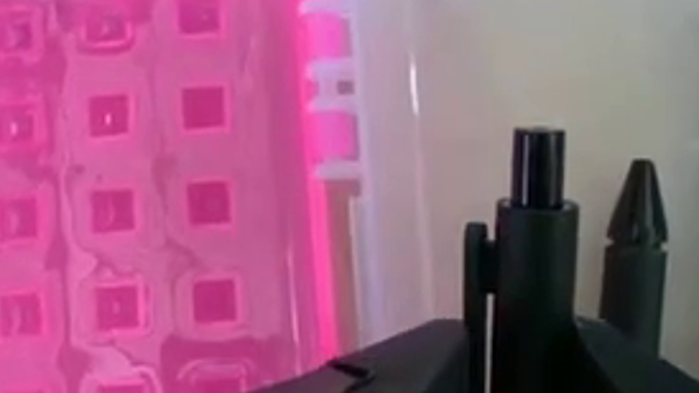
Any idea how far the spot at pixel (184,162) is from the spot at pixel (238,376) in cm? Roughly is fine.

4 centimetres

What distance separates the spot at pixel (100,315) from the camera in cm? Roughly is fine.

14 centimetres

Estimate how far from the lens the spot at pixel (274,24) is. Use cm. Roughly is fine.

15 centimetres

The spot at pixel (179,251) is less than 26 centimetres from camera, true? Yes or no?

Yes

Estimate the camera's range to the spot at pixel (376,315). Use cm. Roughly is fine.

14 centimetres

